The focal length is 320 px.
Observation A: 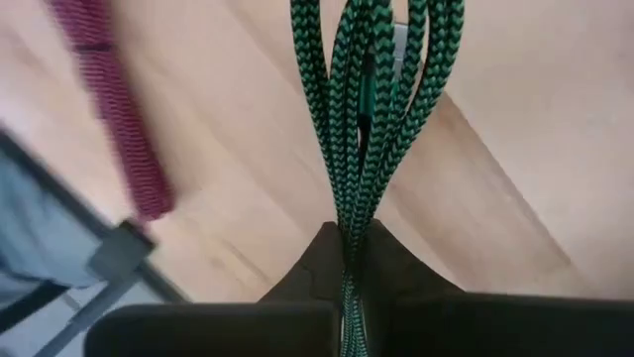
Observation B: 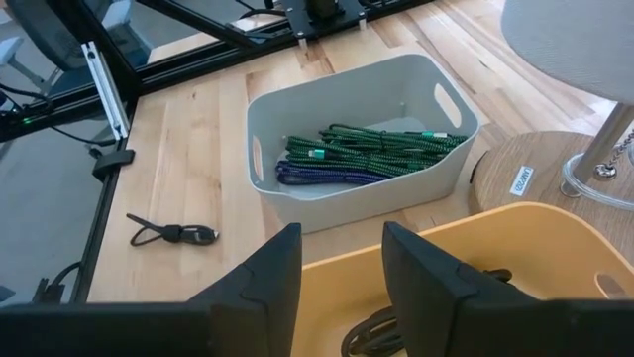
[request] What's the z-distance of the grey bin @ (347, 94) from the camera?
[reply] 35.1 cm or so.
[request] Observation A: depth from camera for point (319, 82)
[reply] Maybe 7.9 cm.
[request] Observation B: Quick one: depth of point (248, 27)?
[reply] Depth: 62.8 cm.
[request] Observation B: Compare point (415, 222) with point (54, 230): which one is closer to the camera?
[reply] Pretty sure it's point (415, 222).
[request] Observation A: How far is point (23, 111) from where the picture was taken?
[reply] 17.9 cm.
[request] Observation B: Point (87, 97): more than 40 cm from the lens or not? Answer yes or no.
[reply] Yes
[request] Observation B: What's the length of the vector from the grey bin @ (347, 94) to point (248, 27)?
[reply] Close to 38.3 cm.
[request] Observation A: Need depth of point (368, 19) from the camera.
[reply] Point (368, 19) sits about 7.1 cm away.
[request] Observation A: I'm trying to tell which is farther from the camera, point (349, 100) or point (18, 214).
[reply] The farther one is point (18, 214).
